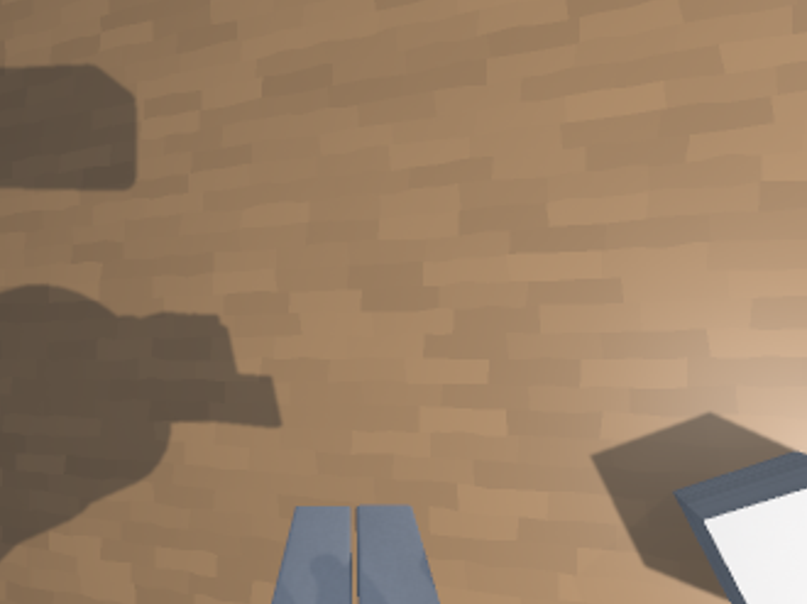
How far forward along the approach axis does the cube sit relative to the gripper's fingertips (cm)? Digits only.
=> 3.6
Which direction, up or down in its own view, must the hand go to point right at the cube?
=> down
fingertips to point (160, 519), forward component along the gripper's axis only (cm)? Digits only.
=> 11.9
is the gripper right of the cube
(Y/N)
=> N
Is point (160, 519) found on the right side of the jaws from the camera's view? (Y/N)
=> N
